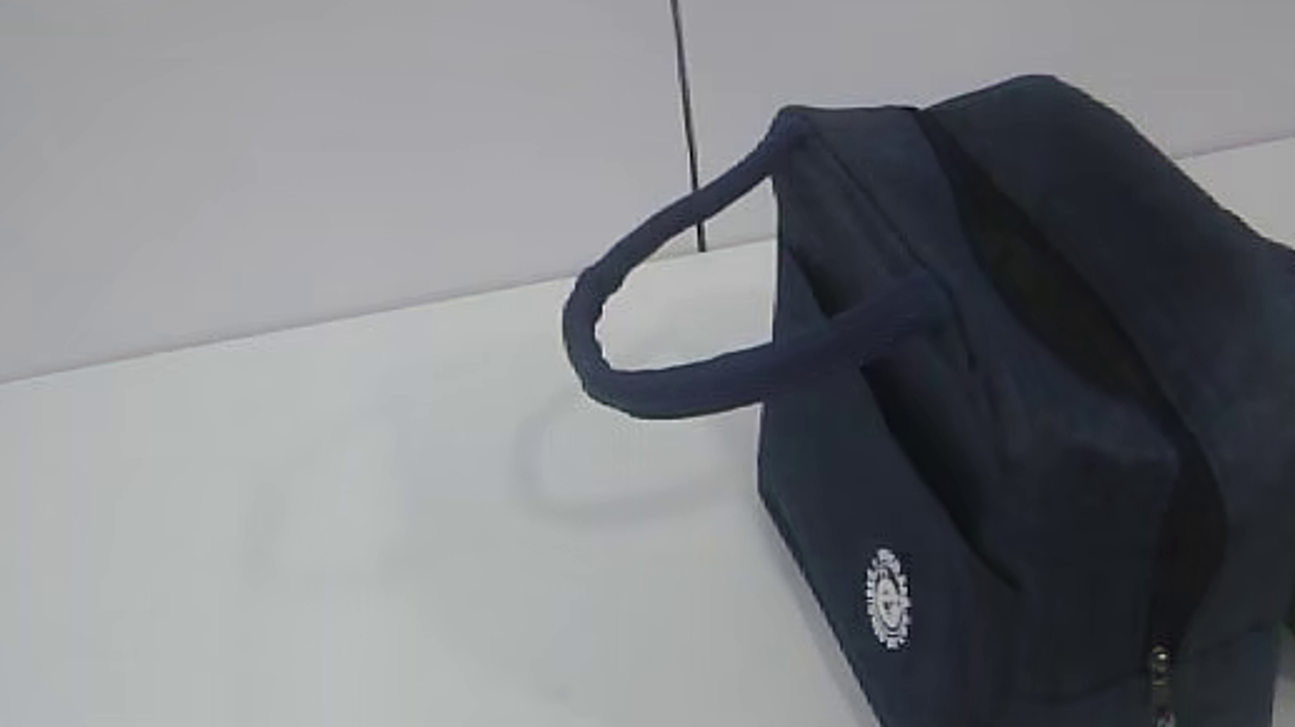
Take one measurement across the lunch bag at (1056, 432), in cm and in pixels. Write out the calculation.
Actual size ≈ 25.7 cm
Opposite edges: (785, 109), (1274, 690)
Size in pixels = √((1274 − 785)² + (690 − 109)²) = 759 px
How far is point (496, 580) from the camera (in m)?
0.540
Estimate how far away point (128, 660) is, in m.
0.517
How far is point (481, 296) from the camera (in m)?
0.701
